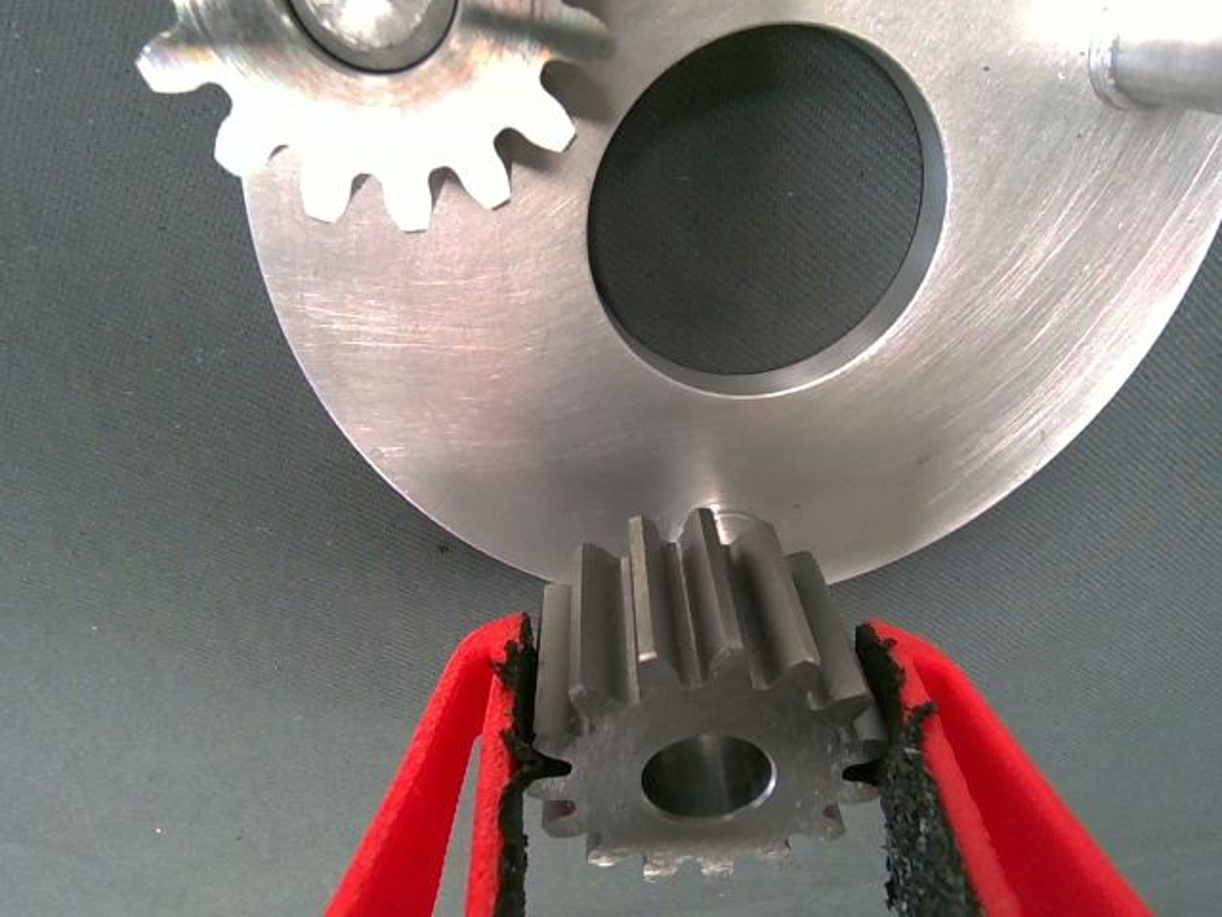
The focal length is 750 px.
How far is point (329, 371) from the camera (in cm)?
10.7
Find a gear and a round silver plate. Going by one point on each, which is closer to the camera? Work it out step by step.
Gear: at (707, 705), depth ≈ 7.9 cm
Round silver plate: at (461, 344), depth ≈ 10.7 cm
Compare the depths: 7.9 < 10.7
Closer: gear
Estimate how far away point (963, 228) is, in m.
0.106
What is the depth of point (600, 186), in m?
0.104
